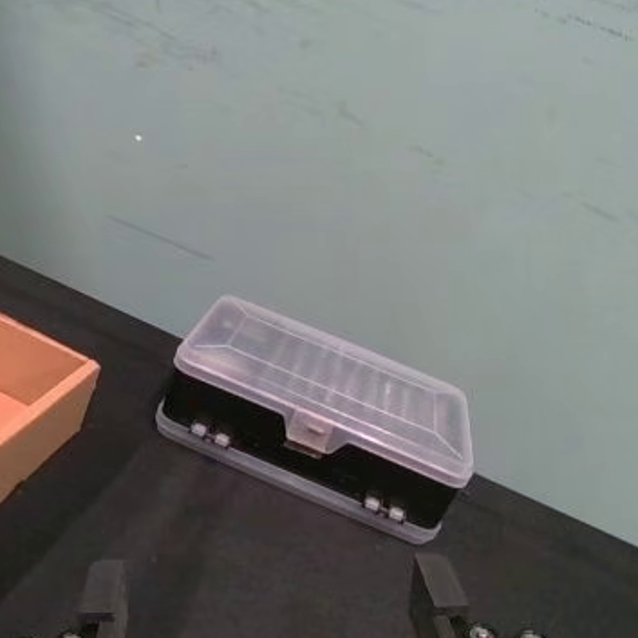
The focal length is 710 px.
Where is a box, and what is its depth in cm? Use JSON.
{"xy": [311, 412], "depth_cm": 35.9}
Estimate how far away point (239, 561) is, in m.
0.32
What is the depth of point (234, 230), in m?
0.72
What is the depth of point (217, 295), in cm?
75.6
